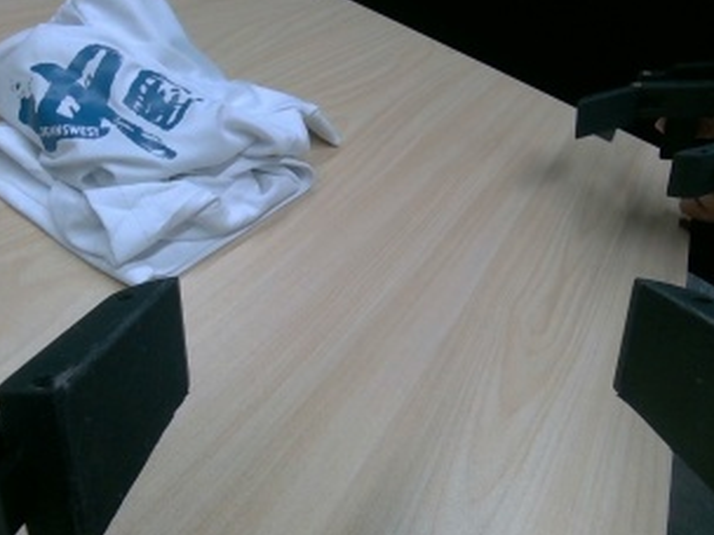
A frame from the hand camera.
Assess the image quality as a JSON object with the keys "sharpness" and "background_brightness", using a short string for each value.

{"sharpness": "slightly soft", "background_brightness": "very dark beyond the table"}

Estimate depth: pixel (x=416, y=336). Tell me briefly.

It's roughly 22.4 cm from the lens.

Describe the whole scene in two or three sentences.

A crumpled white garment with a blue printed design lies on a light wood-grain tabletop at the upper left. Dark gripper jaws show at the lower left and right edges, and more dark mechanical parts are visible at the upper right. Beyond the table's edge the background is very dark.

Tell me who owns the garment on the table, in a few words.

Can't tell from the photo.

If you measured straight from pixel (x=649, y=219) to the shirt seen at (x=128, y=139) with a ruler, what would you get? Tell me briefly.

It's about 33.0 cm.

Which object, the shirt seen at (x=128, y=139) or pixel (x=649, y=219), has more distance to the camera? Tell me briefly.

Pixel (x=649, y=219) is further away.

